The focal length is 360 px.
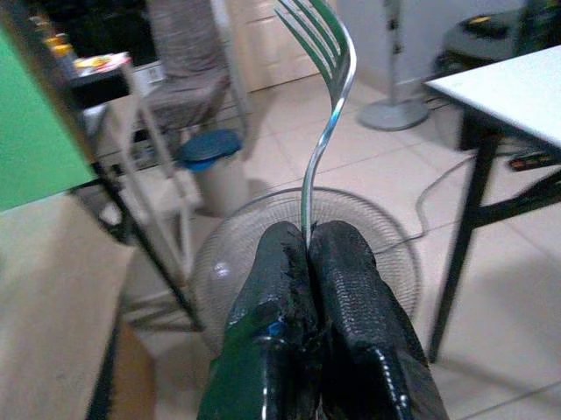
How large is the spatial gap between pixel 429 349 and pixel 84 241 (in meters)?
0.74

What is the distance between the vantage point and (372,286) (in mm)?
66

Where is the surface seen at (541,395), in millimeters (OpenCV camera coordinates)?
(551, 404, 765)

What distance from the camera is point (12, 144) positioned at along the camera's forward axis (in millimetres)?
381

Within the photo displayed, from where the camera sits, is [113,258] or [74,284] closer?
[74,284]

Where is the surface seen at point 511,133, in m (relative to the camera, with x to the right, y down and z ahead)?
(0.232, -0.075, 0.361)

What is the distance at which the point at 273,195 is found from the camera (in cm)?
60.7

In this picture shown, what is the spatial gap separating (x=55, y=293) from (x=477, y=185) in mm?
540

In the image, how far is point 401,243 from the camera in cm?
62.3

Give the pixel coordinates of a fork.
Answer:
(339,85)

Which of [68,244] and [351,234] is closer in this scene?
[351,234]

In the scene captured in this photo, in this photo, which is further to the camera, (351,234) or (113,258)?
(113,258)

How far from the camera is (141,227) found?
2.548ft

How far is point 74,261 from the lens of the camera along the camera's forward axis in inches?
14.87

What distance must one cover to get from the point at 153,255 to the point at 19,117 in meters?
0.49

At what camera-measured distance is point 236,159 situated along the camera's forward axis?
4.094 ft

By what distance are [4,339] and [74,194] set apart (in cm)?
20.1

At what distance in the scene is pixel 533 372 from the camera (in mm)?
791
